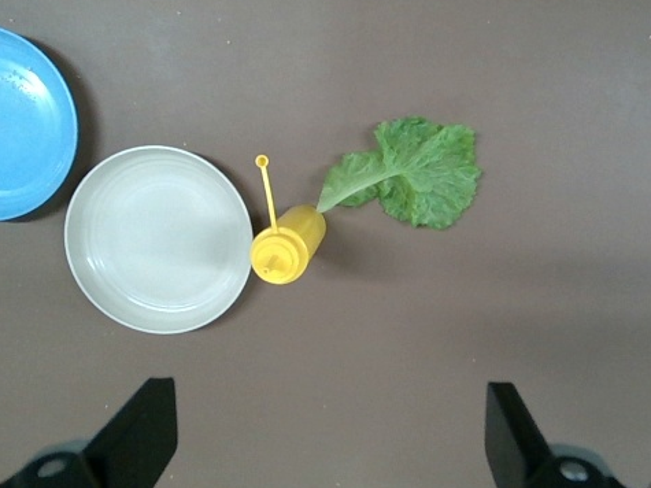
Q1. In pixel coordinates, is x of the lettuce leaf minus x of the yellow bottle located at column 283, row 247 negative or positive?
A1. positive

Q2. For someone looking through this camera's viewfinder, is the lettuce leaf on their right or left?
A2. right

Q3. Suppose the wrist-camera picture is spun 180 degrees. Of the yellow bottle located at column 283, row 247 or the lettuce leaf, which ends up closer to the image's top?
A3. the yellow bottle

